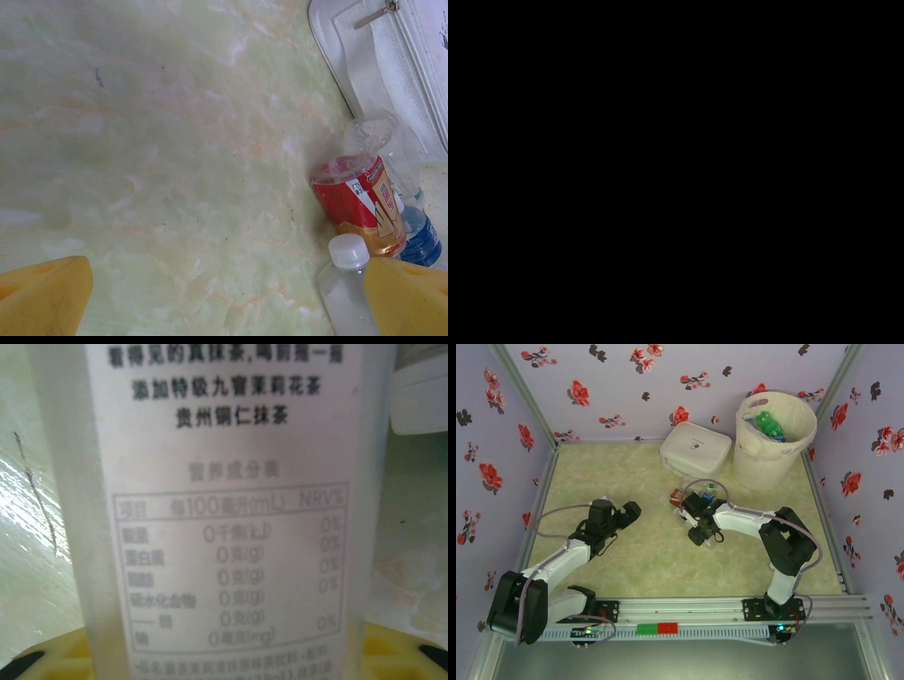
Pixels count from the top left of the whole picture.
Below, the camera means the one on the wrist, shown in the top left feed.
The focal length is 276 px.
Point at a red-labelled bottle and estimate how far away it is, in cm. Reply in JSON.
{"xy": [358, 210], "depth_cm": 24.1}
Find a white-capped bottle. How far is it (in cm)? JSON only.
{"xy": [348, 250], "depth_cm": 22.0}
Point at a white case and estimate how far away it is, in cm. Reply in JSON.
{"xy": [392, 63], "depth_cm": 28.6}
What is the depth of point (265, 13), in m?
0.271
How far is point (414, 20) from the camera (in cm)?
25.8
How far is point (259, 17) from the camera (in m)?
0.265
